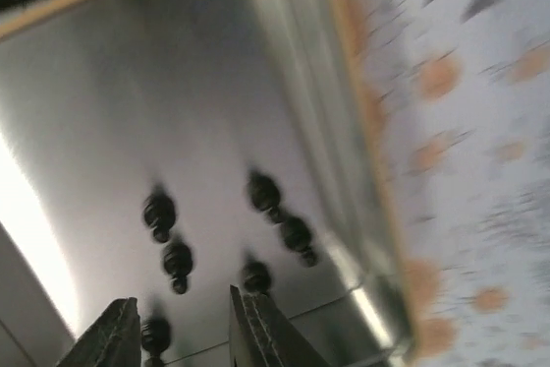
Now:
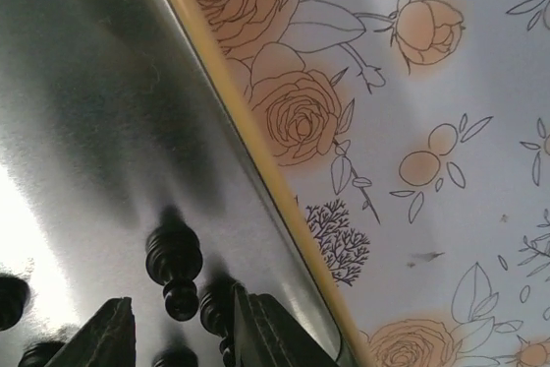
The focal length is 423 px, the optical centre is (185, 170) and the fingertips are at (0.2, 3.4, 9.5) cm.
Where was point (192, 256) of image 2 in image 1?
[274, 195]
